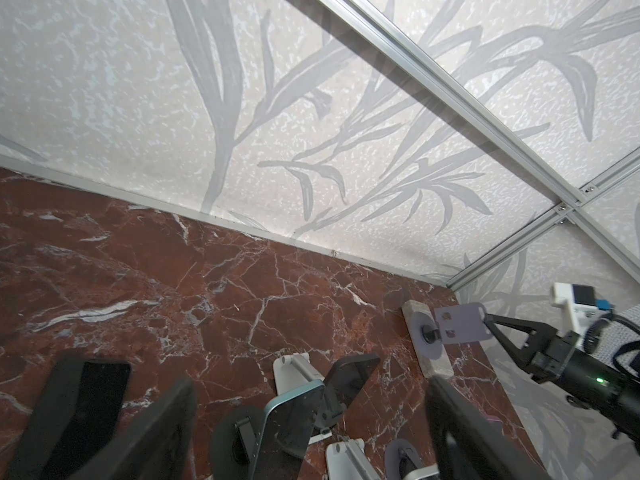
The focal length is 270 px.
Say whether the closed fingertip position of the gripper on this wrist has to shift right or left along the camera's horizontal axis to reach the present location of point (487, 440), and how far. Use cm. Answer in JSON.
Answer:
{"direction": "right", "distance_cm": 4.3}

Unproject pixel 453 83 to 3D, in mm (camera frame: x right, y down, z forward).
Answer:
(195, -217, 403)

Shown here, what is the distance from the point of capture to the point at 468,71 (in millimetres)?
441

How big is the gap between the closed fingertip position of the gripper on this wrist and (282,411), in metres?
0.18

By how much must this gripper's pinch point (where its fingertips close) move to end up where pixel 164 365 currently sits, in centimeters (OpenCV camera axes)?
(-19.2, 9.7, 23.4)

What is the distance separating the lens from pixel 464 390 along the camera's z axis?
24.52 inches

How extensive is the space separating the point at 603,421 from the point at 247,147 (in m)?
0.91

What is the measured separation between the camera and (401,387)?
1.721 feet

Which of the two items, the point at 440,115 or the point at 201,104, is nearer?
the point at 201,104

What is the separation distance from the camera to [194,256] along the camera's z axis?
1.455 feet

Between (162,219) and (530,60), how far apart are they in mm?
659

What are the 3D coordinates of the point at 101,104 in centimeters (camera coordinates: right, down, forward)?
(-30.9, -17.9, 36.7)

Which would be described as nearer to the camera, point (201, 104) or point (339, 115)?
point (201, 104)

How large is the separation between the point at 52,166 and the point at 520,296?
1.09 metres

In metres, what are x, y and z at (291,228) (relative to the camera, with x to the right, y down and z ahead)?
(-0.067, -0.025, 0.616)

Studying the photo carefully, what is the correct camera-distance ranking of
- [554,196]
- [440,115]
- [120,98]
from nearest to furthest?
[120,98]
[440,115]
[554,196]

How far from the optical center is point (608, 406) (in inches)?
13.64

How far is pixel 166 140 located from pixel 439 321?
541 millimetres

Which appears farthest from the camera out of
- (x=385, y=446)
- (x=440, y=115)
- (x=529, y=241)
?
(x=529, y=241)

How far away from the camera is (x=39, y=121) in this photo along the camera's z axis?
365 mm

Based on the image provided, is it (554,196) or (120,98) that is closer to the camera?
(120,98)

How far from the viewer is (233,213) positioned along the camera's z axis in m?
0.55

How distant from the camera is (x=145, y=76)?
354mm

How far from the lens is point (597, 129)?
0.58 metres

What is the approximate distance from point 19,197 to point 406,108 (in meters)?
0.59

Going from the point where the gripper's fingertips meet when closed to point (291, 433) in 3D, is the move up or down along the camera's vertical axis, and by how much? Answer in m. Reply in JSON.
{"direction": "down", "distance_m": 0.130}

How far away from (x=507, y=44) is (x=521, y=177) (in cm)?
32.0
